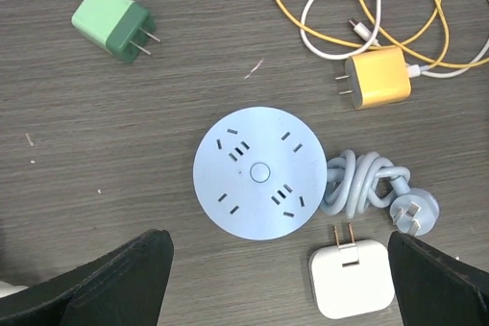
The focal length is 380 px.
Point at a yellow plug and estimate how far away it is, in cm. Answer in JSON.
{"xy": [378, 75], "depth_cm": 29.8}
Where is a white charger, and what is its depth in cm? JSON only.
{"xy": [352, 284], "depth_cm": 30.1}
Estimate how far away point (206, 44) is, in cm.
31.1
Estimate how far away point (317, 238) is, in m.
0.32
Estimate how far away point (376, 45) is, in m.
0.32
